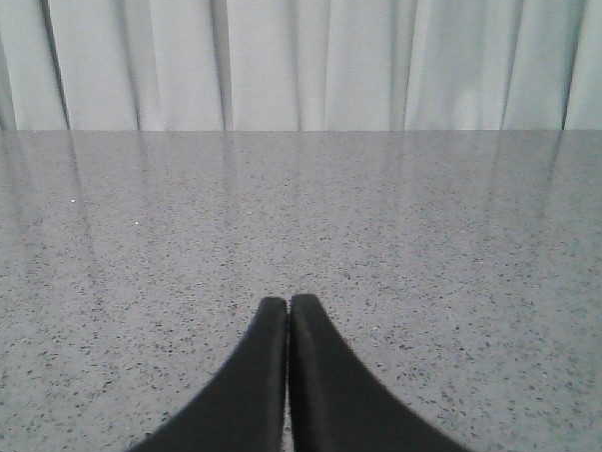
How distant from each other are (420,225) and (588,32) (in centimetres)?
45.5

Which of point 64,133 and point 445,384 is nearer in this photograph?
point 445,384

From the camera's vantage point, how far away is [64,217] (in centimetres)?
45.3

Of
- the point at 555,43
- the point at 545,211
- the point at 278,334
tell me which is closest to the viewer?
the point at 278,334

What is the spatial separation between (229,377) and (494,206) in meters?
0.436

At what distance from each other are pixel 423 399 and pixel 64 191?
427 mm

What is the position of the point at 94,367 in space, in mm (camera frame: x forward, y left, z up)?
(272, 113, -77)

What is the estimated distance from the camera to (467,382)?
0.860 ft

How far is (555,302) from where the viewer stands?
1.067 feet

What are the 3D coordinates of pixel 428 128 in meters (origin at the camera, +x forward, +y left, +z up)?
(0.726, -0.187, 0.143)

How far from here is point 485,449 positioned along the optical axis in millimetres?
226

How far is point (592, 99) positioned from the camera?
2.327ft

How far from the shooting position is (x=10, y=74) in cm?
70.2

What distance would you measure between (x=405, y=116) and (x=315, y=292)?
458 mm

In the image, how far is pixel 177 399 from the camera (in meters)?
0.249

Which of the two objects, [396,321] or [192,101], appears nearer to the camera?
[396,321]

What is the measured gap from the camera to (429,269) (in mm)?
363

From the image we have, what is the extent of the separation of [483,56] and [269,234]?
474 mm

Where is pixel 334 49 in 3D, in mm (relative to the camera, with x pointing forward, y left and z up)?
(672, -46, 243)

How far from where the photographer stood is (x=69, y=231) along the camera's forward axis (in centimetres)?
42.7

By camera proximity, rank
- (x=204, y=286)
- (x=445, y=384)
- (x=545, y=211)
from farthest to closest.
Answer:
1. (x=545, y=211)
2. (x=204, y=286)
3. (x=445, y=384)

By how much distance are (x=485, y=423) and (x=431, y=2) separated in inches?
22.46
